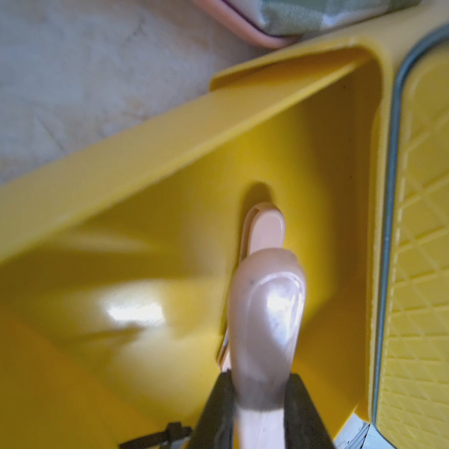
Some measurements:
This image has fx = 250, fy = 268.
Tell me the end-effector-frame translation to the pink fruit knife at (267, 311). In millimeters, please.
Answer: right by 5; up by 35; back by 5
